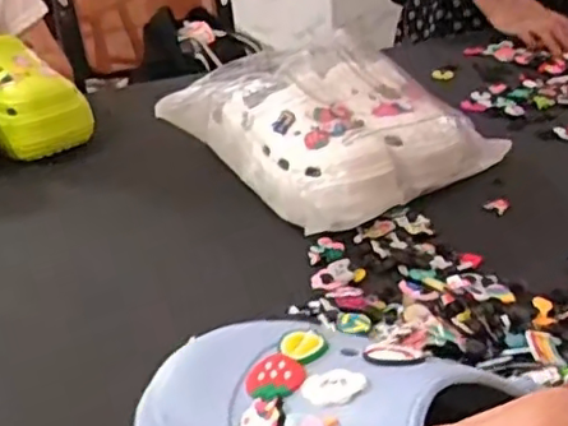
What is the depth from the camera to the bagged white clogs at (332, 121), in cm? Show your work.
Opposite edges: (156, 103), (509, 150)
Real size across the line of sight ~ 39.7 cm
Apparent size = sqrt((509 - 156)**2 + (150 - 103)**2) = 356 px
Focal length ~ 750 px
Distance from the camera = focal length * real size / apparent size = 750 * 39.7 / 356 = 83.6 cm
